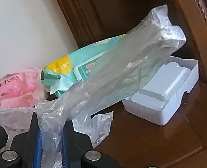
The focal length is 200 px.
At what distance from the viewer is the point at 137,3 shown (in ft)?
1.32

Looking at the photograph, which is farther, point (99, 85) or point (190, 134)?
point (190, 134)

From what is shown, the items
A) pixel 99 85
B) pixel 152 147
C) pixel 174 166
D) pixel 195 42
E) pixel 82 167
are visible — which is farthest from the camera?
pixel 195 42

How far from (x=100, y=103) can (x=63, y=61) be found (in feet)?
0.87

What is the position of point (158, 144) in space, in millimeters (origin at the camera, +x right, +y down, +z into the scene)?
(69, 71, 220)

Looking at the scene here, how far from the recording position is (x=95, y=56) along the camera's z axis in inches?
14.51

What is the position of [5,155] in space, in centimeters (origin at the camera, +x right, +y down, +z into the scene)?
(-4.0, 3.2, 7.3)

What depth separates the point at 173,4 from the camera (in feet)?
0.92

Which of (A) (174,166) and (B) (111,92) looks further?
(A) (174,166)

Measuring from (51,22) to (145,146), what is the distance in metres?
0.33

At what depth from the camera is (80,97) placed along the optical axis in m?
0.12

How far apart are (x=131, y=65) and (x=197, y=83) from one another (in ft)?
0.69

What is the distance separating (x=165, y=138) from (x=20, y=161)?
0.626ft

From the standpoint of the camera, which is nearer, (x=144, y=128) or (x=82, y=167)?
(x=82, y=167)

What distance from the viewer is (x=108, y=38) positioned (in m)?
0.42

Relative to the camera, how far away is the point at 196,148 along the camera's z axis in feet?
0.64

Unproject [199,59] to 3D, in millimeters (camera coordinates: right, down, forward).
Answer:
(155, -35, 283)

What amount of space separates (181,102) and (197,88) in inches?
1.55

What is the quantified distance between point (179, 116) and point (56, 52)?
1.049ft

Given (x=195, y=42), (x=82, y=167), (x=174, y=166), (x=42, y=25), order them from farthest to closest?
(x=42, y=25)
(x=195, y=42)
(x=174, y=166)
(x=82, y=167)

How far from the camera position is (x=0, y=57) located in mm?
427

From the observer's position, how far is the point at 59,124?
0.11 meters

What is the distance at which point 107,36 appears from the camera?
1.386 ft
